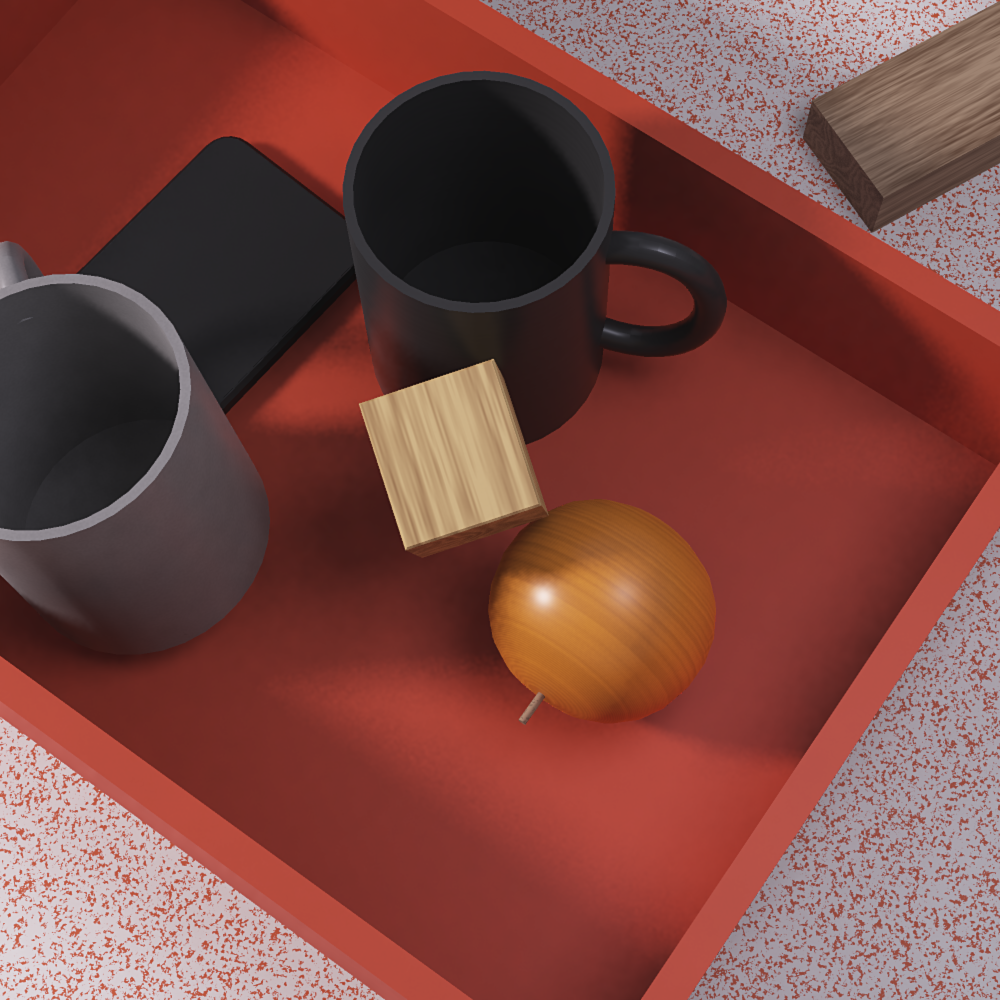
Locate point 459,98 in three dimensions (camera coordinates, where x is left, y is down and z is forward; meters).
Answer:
(0.012, -0.118, 0.591)

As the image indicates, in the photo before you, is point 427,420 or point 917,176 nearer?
point 427,420

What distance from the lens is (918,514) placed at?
2.117ft

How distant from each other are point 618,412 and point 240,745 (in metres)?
0.163

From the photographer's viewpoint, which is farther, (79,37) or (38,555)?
(79,37)

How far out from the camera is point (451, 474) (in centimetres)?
55.3

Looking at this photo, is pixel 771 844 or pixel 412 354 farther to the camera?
pixel 412 354

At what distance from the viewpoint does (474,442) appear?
1.816 ft

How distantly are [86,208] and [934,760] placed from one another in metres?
0.337

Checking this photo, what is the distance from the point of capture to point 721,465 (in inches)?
25.67

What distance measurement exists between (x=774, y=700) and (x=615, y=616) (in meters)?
0.084

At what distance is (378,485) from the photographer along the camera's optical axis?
65.2cm

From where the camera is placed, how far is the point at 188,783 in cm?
61.9

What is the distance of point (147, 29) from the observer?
2.338 ft

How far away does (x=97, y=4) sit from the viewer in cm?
71.7

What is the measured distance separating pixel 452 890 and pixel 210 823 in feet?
0.314

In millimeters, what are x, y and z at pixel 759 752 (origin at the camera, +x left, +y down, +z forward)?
(-80, 78, 619)
